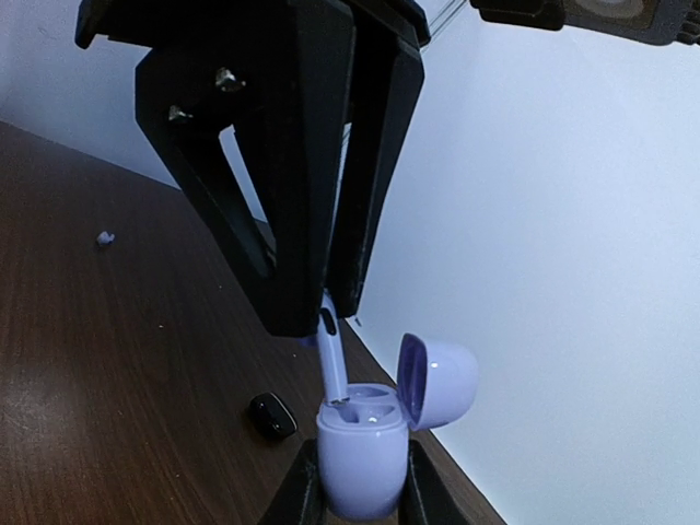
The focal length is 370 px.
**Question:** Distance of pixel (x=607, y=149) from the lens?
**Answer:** approximately 21.2 in

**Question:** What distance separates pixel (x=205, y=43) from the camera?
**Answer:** approximately 2.6 in

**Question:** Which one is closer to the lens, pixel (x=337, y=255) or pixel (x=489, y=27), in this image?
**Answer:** pixel (x=337, y=255)

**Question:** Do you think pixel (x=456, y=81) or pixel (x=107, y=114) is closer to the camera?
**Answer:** pixel (x=107, y=114)

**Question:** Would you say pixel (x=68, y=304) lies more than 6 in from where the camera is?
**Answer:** yes

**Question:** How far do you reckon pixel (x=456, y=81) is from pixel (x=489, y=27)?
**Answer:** approximately 6.9 in

